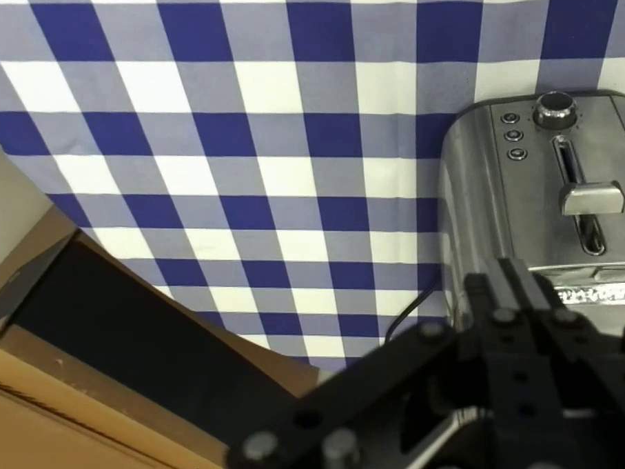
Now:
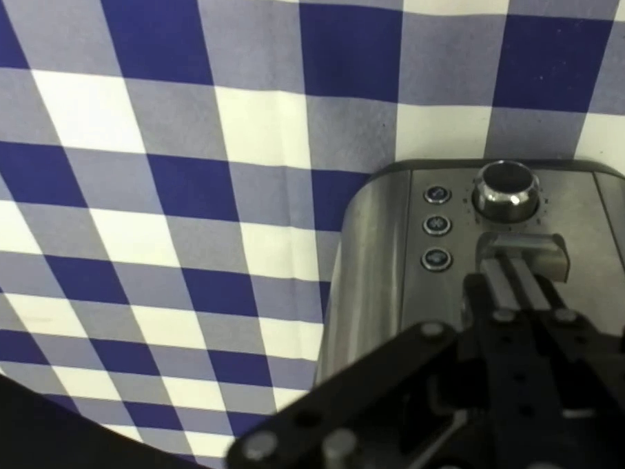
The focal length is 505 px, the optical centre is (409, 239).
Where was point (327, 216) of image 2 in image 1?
[424, 147]
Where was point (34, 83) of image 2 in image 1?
[234, 70]
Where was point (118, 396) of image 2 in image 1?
[255, 308]
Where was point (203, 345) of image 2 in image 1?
[326, 258]
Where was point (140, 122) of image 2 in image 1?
[302, 91]
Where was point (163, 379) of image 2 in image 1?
[292, 291]
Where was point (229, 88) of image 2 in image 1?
[365, 63]
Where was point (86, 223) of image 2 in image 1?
[253, 168]
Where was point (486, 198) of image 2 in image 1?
[543, 115]
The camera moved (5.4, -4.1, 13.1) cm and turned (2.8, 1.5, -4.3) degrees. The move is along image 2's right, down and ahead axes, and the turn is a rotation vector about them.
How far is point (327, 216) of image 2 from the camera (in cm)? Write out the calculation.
In image 1: (424, 147)
Lens distortion: small
With the camera's turn undone = (424, 147) rotated by (-2.8, -1.5, 4.3) degrees = (417, 173)
Parallax in x = 417 - 327 = 90 px
Pixels from centre = 417 - 409 = 8 px
Depth = (focal length × move right - pixels from centre × move ahead) / parallax = (505 × 5.4 - 8 × 13.1) / 90 = (2727 - 104.8) / 90 = 2622.2 / 90 = 29.1 cm
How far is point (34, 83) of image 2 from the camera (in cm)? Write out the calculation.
In image 1: (234, 70)
Lens distortion: small
With the camera's turn undone = (234, 70) rotated by (-2.8, -1.5, 4.3) degrees = (234, 83)
Parallax in x = 234 - 34 = 200 px
Pixels from centre = 234 - 409 = -175 px
Depth = (focal length × move right - pixels from centre × move ahead) / parallax = (505 × 5.4 - (-175) × 13.1) / 200 = (2727 - (-2292.5)) / 200 = 5019.5 / 200 = 25.1 cm
